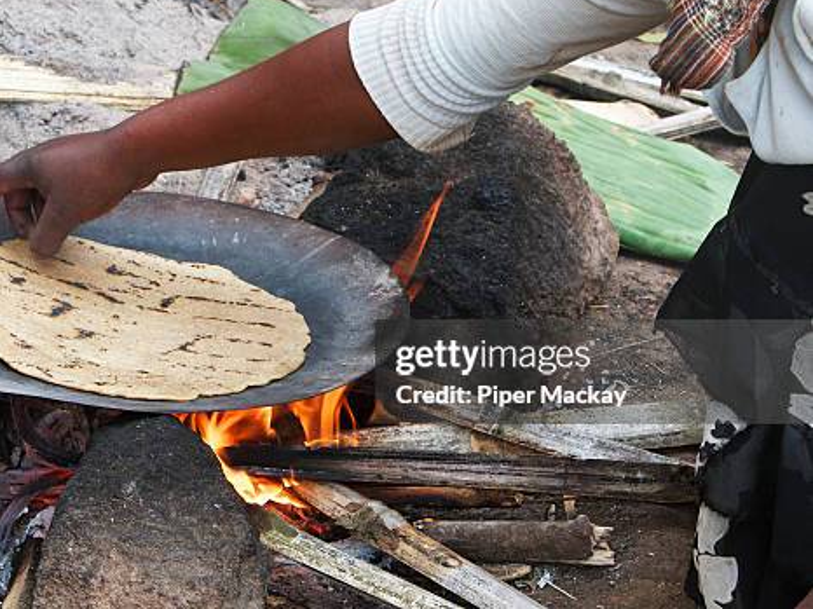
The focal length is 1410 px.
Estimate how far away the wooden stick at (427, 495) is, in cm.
266.5
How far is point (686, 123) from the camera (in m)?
4.531
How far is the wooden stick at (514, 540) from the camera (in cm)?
255.3
